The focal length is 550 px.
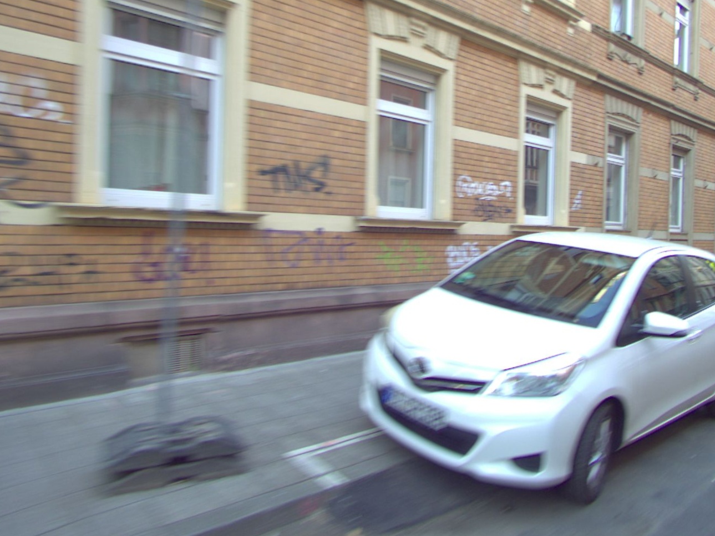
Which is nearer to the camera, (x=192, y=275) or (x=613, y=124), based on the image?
(x=192, y=275)

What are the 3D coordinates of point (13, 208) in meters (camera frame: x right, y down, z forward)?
(-2.67, -0.45, 4.32)

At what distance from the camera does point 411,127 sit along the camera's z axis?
775 cm

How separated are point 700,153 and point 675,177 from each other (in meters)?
0.76

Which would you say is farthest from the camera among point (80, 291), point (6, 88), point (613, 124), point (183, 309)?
point (613, 124)

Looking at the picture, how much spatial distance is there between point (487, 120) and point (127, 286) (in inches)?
212

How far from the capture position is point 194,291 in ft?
17.3

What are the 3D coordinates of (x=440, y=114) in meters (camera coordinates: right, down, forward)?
(1.13, -2.01, 7.34)

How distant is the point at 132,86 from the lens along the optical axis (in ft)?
17.4

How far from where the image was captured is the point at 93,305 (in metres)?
4.66

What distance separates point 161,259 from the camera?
5.05 metres

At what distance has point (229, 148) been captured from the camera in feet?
17.7

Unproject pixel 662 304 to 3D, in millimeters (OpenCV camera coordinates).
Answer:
(2248, 257, 4024)

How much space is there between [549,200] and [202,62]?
7.95 meters

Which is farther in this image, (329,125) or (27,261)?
(329,125)

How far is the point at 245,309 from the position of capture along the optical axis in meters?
5.50

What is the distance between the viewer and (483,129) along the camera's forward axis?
7.81m

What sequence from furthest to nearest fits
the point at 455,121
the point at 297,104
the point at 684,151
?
the point at 684,151
the point at 455,121
the point at 297,104

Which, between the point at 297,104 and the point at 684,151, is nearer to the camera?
the point at 297,104

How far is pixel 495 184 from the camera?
8030 mm

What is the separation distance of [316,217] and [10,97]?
297cm

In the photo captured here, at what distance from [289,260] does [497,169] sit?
12.4 ft

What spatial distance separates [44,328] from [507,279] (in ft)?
12.8
